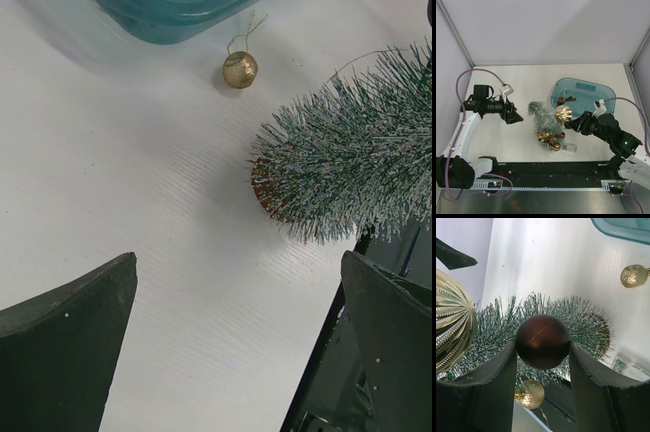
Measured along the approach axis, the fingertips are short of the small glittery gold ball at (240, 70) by 267 mm.
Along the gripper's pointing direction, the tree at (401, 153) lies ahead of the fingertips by 79 mm.
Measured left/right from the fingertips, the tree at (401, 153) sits 96 mm right.
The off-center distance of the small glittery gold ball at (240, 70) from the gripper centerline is 1 mm right.
